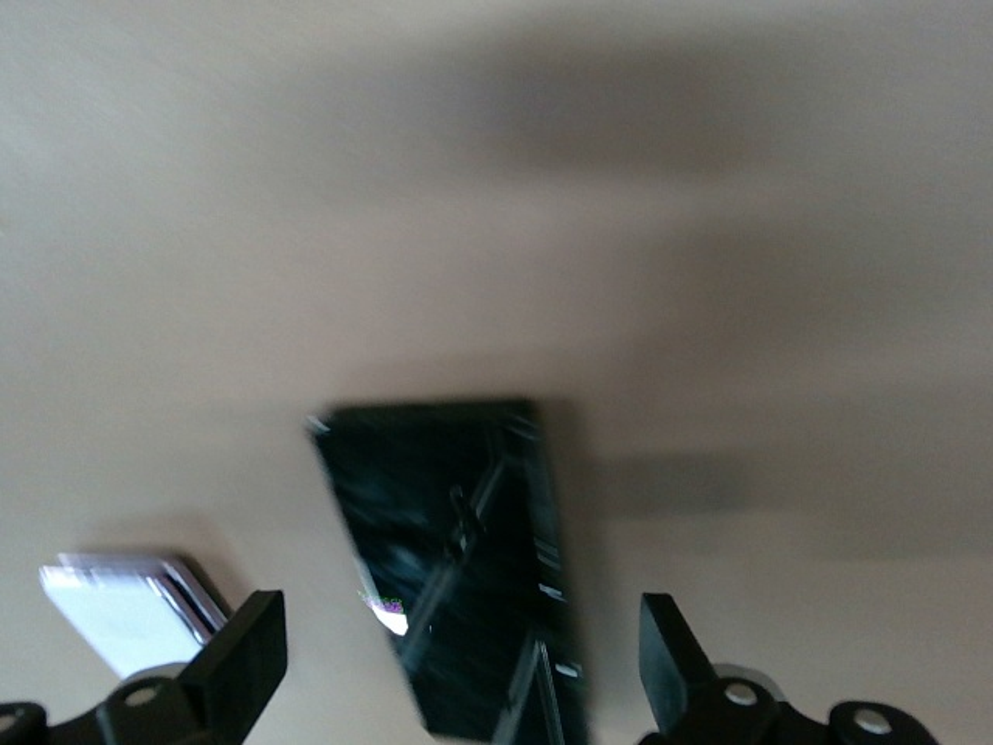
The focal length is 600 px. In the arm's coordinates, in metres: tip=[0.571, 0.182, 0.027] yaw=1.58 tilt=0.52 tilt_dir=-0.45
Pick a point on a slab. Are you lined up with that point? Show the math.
Slab: at (450, 559)
Where the gripper would land: (492, 526)
Offset right in the picture ≈ -0.015 m
Offset up in the picture ≈ -0.019 m
Picture right, in the arm's axes = (cos(yaw), sin(yaw)) = (cos(1.58), sin(1.58)) = (-0.009, 1.000)
Picture up, in the arm's axes = (-sin(yaw), cos(yaw)) = (-1.000, -0.009)
Move = offset right × picture right + offset up × picture up = -0.015 × (-0.009, 1.000) + (-0.019) × (-1.000, -0.009) = (0.019, -0.015) m
Goal = tip + move = (0.571, 0.182) + (0.019, -0.015) = (0.590, 0.167) m
Distance to move = √(0.019² + (-0.015)²) = 0.024 m
Lined up (within 0.02 m)? 0.024 ≥ 0.02, so no
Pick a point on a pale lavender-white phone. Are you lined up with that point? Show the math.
Pale lavender-white phone: at (126, 609)
Where the gripper would land: (492, 526)
Offset right in the picture ≈ -0.164 m
Offset up in the picture ≈ -0.079 m
Picture right, in the arm's axes = (cos(yaw), sin(yaw)) = (cos(1.58), sin(1.58)) = (-0.009, 1.000)
Picture up, in the arm's axes = (-sin(yaw), cos(yaw)) = (-1.000, -0.009)
Move = offset right × picture right + offset up × picture up = -0.164 × (-0.009, 1.000) + (-0.079) × (-1.000, -0.009) = (0.080, -0.163) m
Goal = tip + move = (0.571, 0.182) + (0.080, -0.163) = (0.651, 0.019) m
Distance to move = √(0.080² + (-0.163)²) = 0.182 m
Lined up (within 0.02 m)? 0.182 ≥ 0.02, so no
